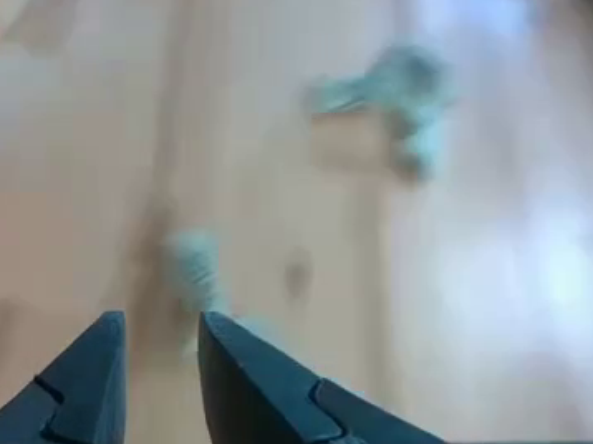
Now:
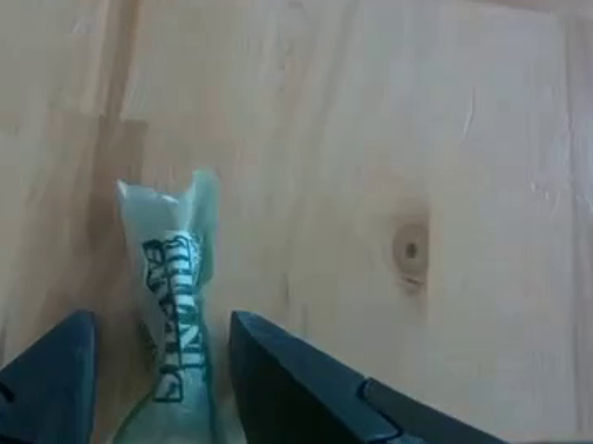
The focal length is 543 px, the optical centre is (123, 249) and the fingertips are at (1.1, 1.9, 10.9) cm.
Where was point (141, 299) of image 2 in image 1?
[182, 282]
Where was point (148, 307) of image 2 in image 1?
[187, 285]
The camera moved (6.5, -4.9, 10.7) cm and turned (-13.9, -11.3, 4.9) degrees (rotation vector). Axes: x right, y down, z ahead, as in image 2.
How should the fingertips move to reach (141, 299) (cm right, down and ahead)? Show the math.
In image 1: (182, 282)
Lens distortion: small
Without the rotation = (182, 282) rotated by (13.9, 11.3, -4.9) degrees = (294, 137)
Disparity in y = 137 - 299 = -162 px
Pixels from centre = 137 - 249 = -112 px
Depth = (focal length * move down - pixels from centre * move ahead) / disparity = (543 * (-4.9) - (-112) * 10.7) / (-162) = (-2660.7 - (-1198.4)) / (-162) = -1462.3 / (-162) = 9.0 cm
Right of the camera = (x - centre x) * depth / focal length = (141 - 123) * 9.0 / 543 = 0.3 cm
Down from the camera = (y - centre y) * depth / focal length = (299 - 249) * 9.0 / 543 = 0.8 cm
Offset = (right, down, depth) - fingertips = (0.3, 0.8, 9.0) - (1.1, 1.9, 10.9) = (-0.8, -1.1, -1.9) cm
Between the fingers? maybe
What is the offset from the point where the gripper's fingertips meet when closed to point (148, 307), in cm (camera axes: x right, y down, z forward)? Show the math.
In image 1: (187, 285)
Lens distortion: small
Without the rotation = (187, 285) rotated by (13.9, 11.3, -4.9) degrees = (299, 140)
Disparity in y = 140 - 307 = -167 px
Pixels from centre = 140 - 249 = -109 px
Depth = (focal length * move down - pixels from centre * move ahead) / disparity = (543 * (-4.9) - (-109) * 10.7) / (-167) = (-2660.7 - (-1166.3)) / (-167) = -1494.4 / (-167) = 8.9 cm
Right of the camera = (x - centre x) * depth / focal length = (148 - 123) * 8.9 / 543 = 0.4 cm
Down from the camera = (y - centre y) * depth / focal length = (307 - 249) * 8.9 / 543 = 1.0 cm
Offset = (right, down, depth) - fingertips = (0.4, 1.0, 8.9) - (1.1, 1.9, 10.9) = (-0.7, -0.9, -2.0) cm
Between the fingers? maybe
